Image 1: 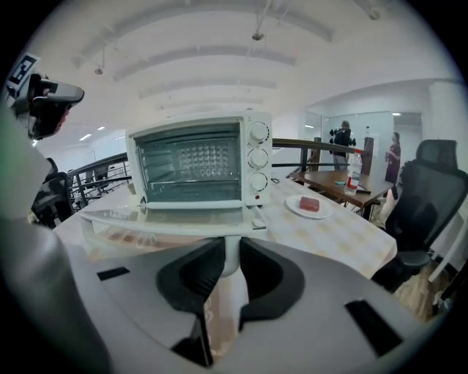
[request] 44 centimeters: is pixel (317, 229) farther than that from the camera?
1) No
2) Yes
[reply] 1) No
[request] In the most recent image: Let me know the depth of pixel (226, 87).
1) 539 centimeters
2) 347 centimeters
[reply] 2) 347 centimeters
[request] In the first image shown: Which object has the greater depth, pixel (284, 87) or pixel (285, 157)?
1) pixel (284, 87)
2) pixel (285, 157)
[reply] 1) pixel (284, 87)
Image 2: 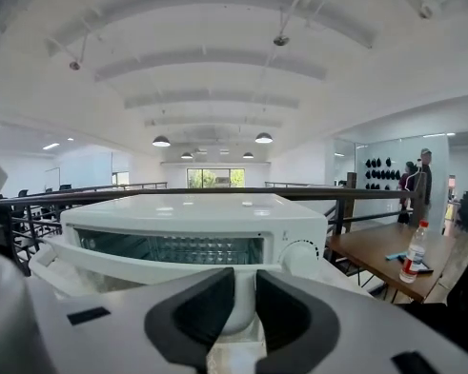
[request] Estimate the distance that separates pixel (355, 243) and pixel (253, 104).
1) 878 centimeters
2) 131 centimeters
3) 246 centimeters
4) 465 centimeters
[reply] 4) 465 centimeters
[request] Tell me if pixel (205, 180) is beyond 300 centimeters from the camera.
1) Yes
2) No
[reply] 1) Yes
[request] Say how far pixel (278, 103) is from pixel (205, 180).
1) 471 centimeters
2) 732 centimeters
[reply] 1) 471 centimeters
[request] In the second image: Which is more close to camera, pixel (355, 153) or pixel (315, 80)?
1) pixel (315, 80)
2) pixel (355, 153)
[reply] 1) pixel (315, 80)
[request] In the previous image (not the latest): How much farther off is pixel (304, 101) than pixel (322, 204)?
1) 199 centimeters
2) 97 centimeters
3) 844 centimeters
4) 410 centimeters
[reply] 1) 199 centimeters
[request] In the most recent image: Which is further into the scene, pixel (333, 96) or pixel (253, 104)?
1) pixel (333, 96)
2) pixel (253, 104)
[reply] 2) pixel (253, 104)
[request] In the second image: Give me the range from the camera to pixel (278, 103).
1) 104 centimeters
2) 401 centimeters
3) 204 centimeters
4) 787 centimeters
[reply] 2) 401 centimeters
